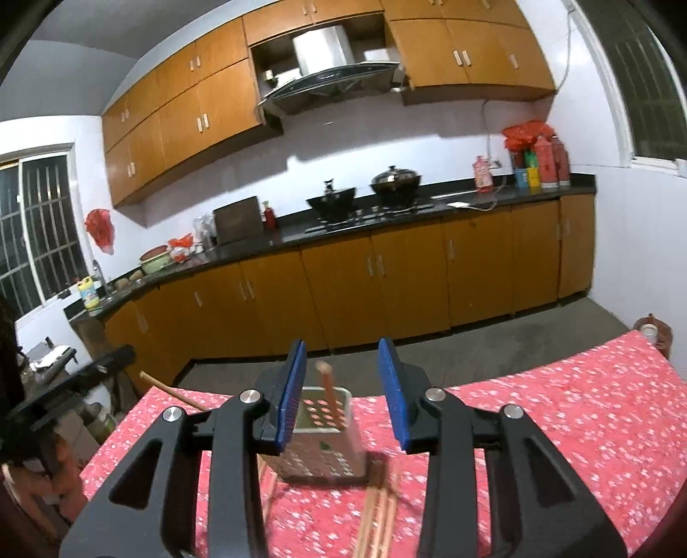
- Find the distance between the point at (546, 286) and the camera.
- Approx. 128.7 centimeters.
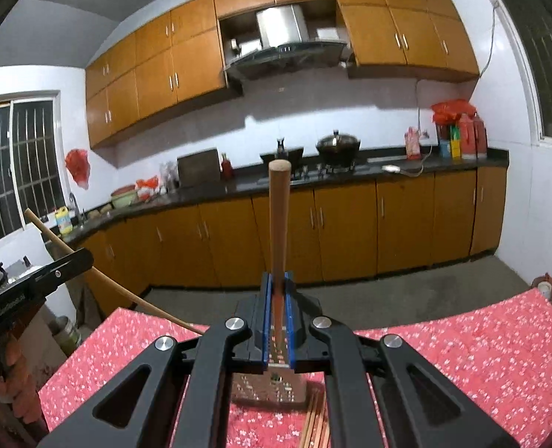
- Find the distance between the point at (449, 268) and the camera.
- Approx. 130.8 centimeters.
